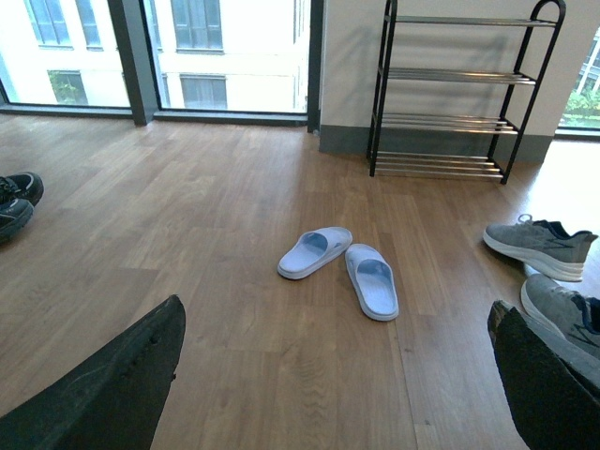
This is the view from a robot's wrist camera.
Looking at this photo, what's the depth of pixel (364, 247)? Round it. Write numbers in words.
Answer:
ninety-five centimetres
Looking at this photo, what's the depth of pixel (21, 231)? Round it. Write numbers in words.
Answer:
one hundred three centimetres
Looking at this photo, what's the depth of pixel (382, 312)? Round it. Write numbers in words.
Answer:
seventy-six centimetres
